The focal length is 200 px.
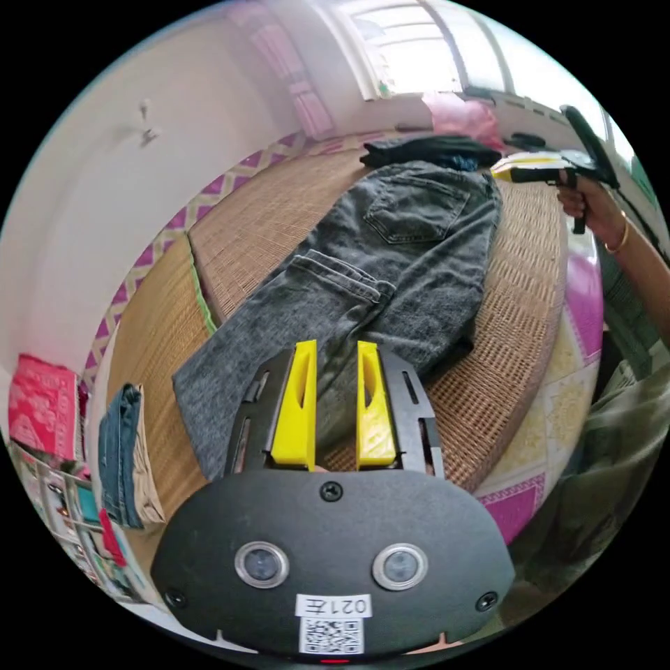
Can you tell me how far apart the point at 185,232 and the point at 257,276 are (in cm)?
209.9

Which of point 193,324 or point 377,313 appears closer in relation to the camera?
point 377,313

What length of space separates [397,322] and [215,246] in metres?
1.145

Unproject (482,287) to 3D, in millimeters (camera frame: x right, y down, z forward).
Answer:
(277, -102, 306)

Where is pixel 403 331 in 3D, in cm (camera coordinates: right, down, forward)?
(11.6, -1.8, 33.2)

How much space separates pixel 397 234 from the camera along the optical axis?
18.14 inches

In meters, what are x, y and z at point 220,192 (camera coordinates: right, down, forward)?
(-1.402, -1.804, 1.721)

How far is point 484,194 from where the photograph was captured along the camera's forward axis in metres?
0.445

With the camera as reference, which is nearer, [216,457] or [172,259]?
[216,457]

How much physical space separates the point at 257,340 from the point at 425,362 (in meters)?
0.352

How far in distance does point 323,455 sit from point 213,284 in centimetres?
78.2

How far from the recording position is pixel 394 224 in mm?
466

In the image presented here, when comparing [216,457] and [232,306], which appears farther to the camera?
[232,306]

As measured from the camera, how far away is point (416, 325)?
0.327 m

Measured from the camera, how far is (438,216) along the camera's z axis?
1.439ft

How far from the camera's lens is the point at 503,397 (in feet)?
0.832

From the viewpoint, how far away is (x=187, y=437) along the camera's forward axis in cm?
41.2

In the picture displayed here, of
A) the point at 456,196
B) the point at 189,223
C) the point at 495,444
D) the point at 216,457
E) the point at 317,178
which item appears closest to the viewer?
the point at 495,444

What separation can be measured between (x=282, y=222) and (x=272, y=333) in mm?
621

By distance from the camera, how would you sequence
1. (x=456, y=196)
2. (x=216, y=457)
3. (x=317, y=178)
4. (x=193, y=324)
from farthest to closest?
(x=317, y=178), (x=193, y=324), (x=456, y=196), (x=216, y=457)

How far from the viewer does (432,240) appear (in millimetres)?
420

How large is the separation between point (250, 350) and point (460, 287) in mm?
460

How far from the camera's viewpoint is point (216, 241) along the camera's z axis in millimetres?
989
